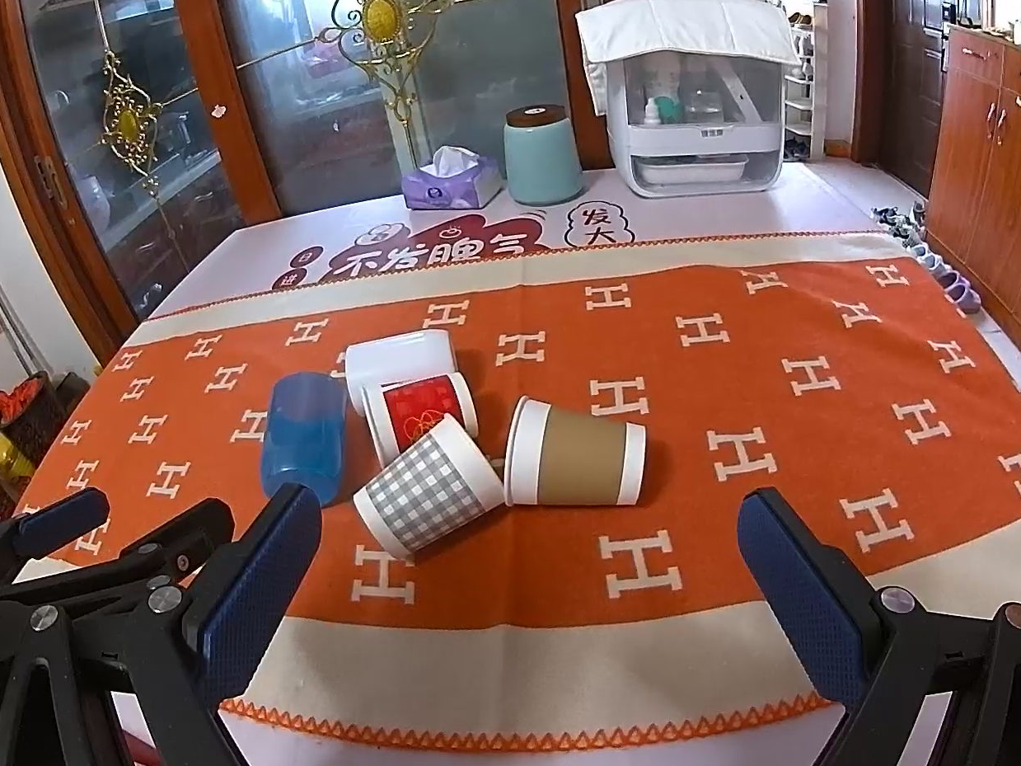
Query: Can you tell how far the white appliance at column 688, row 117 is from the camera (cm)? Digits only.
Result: 63.9
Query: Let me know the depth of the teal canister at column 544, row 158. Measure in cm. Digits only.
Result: 70.2
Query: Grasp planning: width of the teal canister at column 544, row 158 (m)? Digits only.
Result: 0.111
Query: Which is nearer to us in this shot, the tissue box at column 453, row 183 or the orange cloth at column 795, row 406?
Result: orange cloth
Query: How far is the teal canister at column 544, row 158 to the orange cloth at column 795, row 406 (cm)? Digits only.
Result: 50.3
